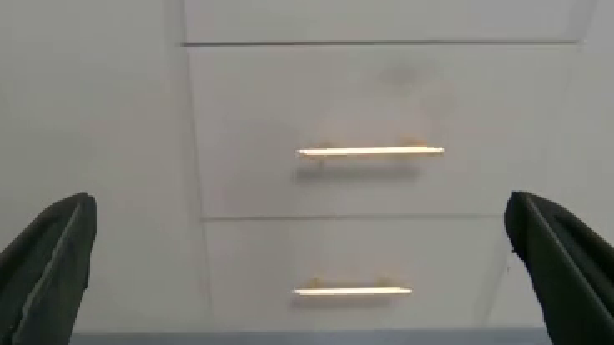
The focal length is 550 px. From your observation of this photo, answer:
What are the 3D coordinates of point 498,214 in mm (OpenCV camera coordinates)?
(256, 58, 754)

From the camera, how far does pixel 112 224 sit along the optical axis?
27.35 inches

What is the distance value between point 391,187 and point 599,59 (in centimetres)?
26.8

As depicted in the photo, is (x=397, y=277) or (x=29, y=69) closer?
(x=29, y=69)

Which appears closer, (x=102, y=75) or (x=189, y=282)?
(x=102, y=75)

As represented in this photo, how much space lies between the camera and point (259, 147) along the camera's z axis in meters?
0.650

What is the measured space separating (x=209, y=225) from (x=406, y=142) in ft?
0.893

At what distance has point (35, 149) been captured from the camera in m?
0.623

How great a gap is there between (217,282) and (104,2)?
1.354 feet

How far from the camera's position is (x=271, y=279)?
2.573 ft

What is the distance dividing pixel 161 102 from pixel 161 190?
12.4 cm

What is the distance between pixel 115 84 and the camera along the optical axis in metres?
0.585

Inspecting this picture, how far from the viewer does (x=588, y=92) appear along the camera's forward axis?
2.171 feet

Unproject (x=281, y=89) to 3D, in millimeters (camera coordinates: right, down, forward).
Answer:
(-30, -91, 611)

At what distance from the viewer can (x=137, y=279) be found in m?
0.759

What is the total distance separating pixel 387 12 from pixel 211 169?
267 millimetres

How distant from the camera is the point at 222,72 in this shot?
59.1 centimetres

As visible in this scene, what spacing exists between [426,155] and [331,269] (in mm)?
217

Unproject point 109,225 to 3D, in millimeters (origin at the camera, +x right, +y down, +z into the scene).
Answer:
(-263, 71, 702)

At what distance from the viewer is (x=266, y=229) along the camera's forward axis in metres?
0.726

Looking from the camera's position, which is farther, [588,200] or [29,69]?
[588,200]
